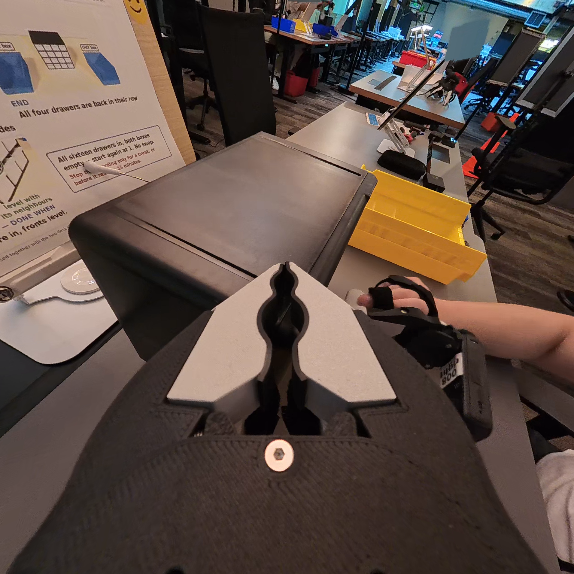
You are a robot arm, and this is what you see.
- Depth comparison between point [206, 234] and point [500, 60]: which is farther?
- Point [500, 60] is further away.
- How far into the scene is point [132, 25], counting from the camera? No need to be exact.
- Approximately 10 inches.
- Point [42, 33] is how far from the camera? No need to be exact.
- About 7 inches.
- Checking: how far is point [99, 291] from my camera right now? No need to be exact.
- Roughly 14 inches.
- When you look at this photo, can you tell me which of the two, point [230, 42] or point [122, 12], is positioned farther away from the camera that took it?
- Point [230, 42].
